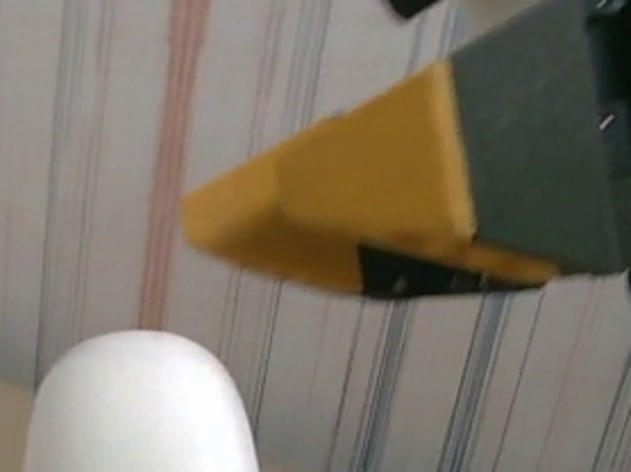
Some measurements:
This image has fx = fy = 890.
In this image, the depth of the spot at (380, 255) is roughly 29.1 cm.
The depth of the spot at (171, 234) exceeds that of the spot at (78, 411) by 75.5 cm.
The direct distance between the spot at (325, 128) and the spot at (380, 255) works out to 10.6 cm.
In this image, the depth of the spot at (94, 159) is roughly 82.9 cm.
A string stretched from the spot at (78, 411) to the spot at (468, 377) would measure 73.9 cm.
Along the camera's viewing axis, the spot at (421, 98) is 18.3 cm out.
From the lens, the spot at (325, 128) is about 19.0 cm away.
Relative to the camera, the spot at (468, 377) sits at a depth of 78.7 cm.
